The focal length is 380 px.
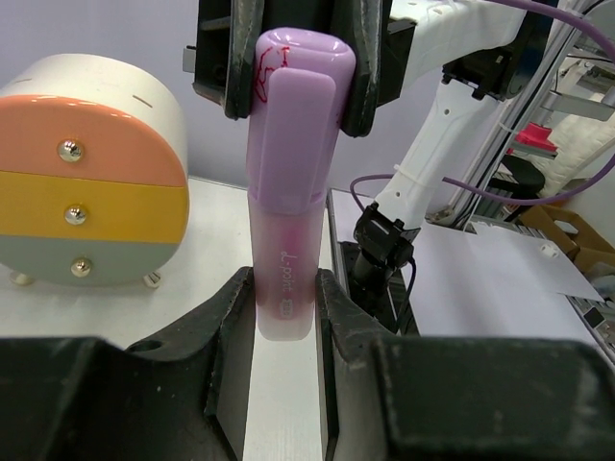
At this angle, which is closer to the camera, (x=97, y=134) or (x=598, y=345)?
(x=97, y=134)

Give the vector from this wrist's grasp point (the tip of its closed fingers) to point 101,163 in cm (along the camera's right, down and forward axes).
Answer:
(-19.4, -8.7, 22.6)

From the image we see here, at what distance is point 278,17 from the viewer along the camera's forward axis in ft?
0.31

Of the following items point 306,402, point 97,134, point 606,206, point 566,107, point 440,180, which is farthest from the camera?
point 606,206

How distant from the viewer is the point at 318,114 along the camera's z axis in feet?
0.30

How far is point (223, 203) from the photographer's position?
0.72m

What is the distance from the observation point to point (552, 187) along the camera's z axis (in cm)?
150.0

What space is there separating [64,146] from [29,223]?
0.10 m

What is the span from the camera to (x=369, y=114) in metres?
0.09

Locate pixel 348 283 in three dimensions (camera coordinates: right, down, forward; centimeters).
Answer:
(7.8, 8.1, 61.4)

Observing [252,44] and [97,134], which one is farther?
[97,134]

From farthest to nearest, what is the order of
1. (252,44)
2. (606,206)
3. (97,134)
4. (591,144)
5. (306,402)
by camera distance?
(606,206) > (591,144) > (306,402) > (97,134) > (252,44)

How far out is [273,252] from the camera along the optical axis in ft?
0.41

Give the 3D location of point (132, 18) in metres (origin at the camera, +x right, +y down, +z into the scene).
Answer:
(-0.294, -0.376, 0.652)

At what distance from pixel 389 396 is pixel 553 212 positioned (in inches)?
84.79

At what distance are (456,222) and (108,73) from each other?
0.73 m

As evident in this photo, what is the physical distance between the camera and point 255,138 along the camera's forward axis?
10.0 cm

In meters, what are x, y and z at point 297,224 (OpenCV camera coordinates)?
(-0.001, -0.003, 0.116)

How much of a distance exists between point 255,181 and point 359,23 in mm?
49

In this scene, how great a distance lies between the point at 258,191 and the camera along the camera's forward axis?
0.359ft

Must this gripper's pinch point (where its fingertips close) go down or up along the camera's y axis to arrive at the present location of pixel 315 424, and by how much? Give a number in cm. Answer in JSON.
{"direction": "down", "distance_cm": 19.8}

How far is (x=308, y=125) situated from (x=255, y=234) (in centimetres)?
4.4

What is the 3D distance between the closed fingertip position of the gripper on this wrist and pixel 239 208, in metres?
0.58

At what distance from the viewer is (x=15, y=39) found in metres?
0.67

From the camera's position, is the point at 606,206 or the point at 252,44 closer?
the point at 252,44

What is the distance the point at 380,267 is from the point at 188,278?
0.29 m

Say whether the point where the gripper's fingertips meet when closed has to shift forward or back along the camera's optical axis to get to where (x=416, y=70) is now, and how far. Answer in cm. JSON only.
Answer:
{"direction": "forward", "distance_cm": 16.2}
